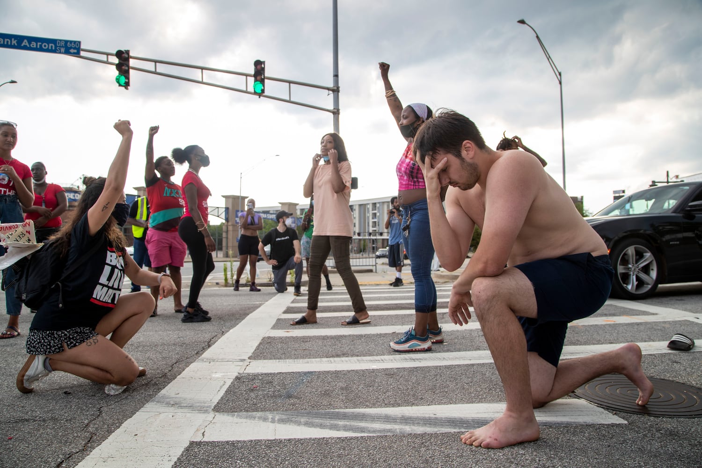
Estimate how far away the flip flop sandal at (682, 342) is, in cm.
331.6
